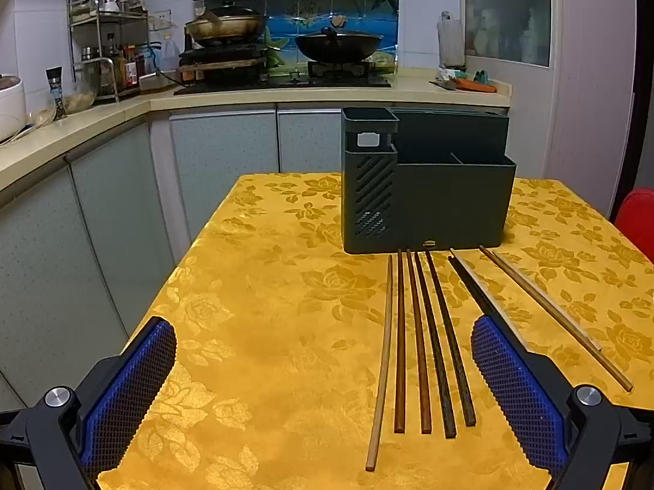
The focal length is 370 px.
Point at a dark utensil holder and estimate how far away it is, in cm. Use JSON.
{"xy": [428, 180], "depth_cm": 39.9}
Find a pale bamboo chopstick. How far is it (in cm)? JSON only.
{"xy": [388, 317], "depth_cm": 33.4}
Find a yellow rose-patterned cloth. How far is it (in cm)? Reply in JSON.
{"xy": [242, 485], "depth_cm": 18.6}
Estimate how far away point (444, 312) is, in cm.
33.7
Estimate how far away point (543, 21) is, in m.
0.77
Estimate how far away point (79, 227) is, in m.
0.76
